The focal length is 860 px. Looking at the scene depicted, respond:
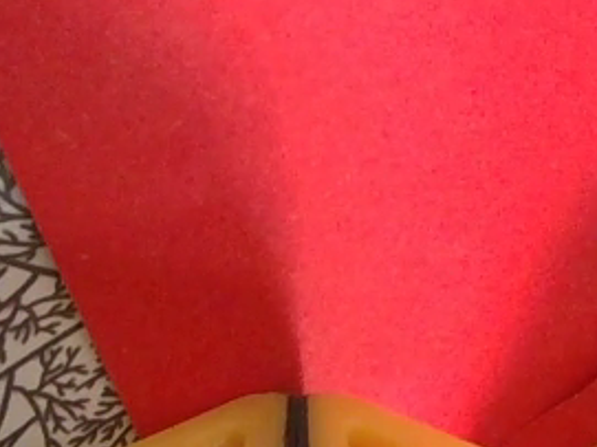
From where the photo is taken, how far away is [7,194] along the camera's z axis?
0.071 m

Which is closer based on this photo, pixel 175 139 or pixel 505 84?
pixel 175 139

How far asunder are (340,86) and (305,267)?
1.9 cm

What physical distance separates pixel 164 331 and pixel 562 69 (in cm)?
5.7

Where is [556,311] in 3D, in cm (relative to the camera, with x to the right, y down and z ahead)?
(3.5, 1.2, 11.9)

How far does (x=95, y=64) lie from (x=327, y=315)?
1.55 inches

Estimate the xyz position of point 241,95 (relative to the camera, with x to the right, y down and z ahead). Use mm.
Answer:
(-5, -12, 80)

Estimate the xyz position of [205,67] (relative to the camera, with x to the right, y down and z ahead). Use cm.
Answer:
(-0.8, -1.4, 7.7)

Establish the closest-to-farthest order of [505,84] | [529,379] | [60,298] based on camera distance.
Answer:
[60,298] → [505,84] → [529,379]

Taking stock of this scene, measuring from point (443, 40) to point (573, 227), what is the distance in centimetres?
3.7

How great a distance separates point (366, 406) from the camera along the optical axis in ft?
0.288

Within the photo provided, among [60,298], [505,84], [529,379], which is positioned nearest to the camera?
[60,298]

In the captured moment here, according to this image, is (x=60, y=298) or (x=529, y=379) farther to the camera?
(x=529, y=379)

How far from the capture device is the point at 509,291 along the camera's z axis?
112 mm

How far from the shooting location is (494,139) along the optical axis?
0.332 feet

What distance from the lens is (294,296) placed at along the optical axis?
9.2cm

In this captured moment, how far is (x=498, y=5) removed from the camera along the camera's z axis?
0.094m

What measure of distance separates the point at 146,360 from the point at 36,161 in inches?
0.93

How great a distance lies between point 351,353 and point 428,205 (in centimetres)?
1.9

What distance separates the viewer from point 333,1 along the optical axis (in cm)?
8.2

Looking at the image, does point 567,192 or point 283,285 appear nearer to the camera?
point 283,285

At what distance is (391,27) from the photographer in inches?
3.42

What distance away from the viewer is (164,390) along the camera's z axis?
0.286 feet
